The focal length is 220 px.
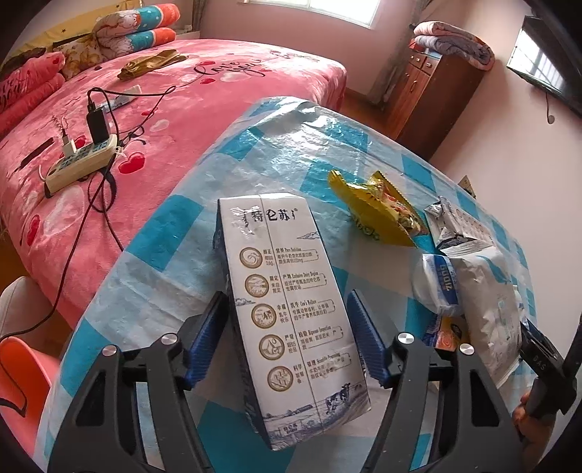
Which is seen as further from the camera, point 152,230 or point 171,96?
point 171,96

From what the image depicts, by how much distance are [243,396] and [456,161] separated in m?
1.449

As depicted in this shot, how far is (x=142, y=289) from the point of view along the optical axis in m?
0.112

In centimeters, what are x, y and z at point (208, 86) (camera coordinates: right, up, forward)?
(-22.4, 43.0, 49.9)

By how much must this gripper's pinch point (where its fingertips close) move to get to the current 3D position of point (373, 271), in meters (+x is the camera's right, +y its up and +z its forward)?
(0.065, 0.009, 0.030)

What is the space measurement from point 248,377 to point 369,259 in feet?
0.406

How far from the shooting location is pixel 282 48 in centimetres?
112.9

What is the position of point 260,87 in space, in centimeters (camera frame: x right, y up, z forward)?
(-7.6, 41.4, 51.4)

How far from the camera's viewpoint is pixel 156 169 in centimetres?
30.0

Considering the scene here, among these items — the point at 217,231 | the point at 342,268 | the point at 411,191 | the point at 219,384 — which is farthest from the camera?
the point at 411,191

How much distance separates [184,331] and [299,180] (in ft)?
0.500

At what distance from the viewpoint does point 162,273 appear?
12.0cm

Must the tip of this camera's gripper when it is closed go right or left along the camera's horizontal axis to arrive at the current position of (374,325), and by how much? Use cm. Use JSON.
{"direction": "right", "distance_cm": 3.7}

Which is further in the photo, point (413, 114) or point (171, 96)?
point (413, 114)

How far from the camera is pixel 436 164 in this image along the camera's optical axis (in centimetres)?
120.8

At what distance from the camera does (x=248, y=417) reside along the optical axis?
0.292 ft

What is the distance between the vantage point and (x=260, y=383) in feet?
0.248

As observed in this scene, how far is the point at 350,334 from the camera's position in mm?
99

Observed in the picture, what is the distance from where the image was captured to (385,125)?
164.9 centimetres

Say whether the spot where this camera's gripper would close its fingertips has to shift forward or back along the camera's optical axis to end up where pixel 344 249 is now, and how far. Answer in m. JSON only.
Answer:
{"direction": "forward", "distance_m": 0.033}

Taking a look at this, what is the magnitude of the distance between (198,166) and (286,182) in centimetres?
7.6

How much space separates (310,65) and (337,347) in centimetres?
115.9

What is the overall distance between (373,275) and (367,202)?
0.183 feet

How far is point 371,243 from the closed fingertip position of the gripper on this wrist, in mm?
87

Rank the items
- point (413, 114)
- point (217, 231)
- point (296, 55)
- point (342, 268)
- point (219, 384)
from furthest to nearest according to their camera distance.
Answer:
point (413, 114), point (296, 55), point (342, 268), point (217, 231), point (219, 384)

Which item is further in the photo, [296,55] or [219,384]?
[296,55]

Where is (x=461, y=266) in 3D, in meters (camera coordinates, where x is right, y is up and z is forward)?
(0.137, -0.023, 0.136)
